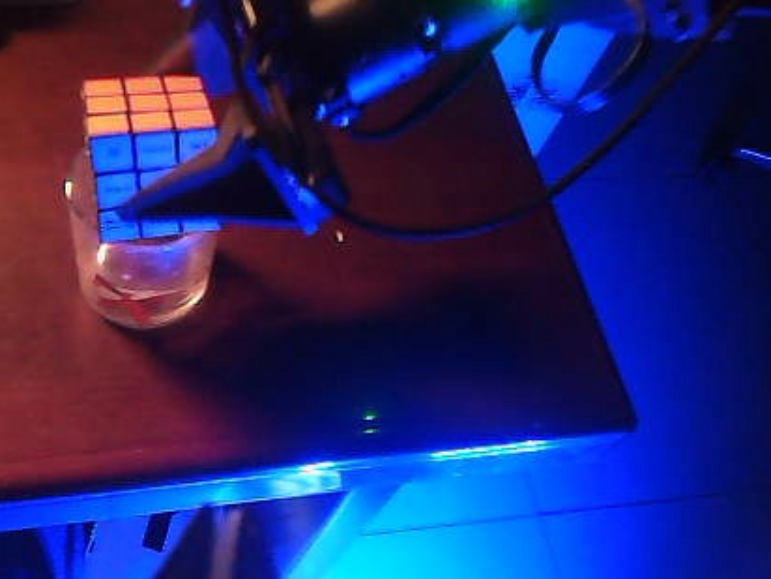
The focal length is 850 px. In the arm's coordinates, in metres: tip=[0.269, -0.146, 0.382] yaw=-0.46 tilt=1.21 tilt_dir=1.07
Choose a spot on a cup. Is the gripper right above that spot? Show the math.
Cup: at (145, 282)
Where the gripper would land: below the image
Gap right in the image ~ -0.043 m
Gap up in the image ~ 0.212 m
Image right, in the arm's axes = (cos(yaw), sin(yaw)) = (cos(-0.46), sin(-0.46)) = (0.896, -0.444)
Image up, in the arm's axes = (-sin(yaw), cos(yaw)) = (0.444, 0.896)
Move = gap right * image right + gap up * image up = -0.043 * (0.896, -0.444) + 0.212 * (0.444, 0.896) = (0.056, 0.209) m
New position = tip + move = (0.269, -0.146) + (0.056, 0.209) = (0.325, 0.063) m
Length of the move = sqrt(0.056**2 + 0.209**2) = 0.216 m
Lined up (within 0.02 m)? 0.216 >= 0.02, so no
